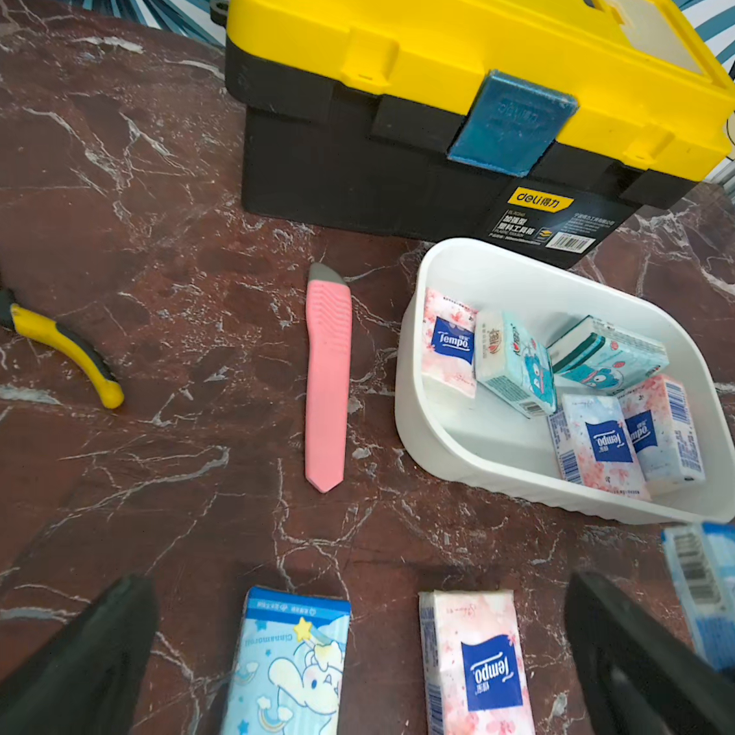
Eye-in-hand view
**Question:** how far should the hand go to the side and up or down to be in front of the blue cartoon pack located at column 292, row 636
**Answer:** You'd go 3.1 cm left and 12.3 cm down.

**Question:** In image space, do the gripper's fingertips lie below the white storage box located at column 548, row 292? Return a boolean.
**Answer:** True.

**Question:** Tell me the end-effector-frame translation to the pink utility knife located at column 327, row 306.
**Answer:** Shift 2.2 cm left, 3.3 cm down and 23.4 cm forward.

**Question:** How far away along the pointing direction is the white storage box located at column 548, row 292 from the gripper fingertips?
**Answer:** That'd be 26.9 cm.

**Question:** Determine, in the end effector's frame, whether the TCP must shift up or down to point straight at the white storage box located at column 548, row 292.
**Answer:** In the gripper's frame, the vertical direction toward the white storage box located at column 548, row 292 is down.

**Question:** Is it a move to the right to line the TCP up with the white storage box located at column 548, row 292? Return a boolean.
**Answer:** True

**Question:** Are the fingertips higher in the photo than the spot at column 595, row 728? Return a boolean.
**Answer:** True.

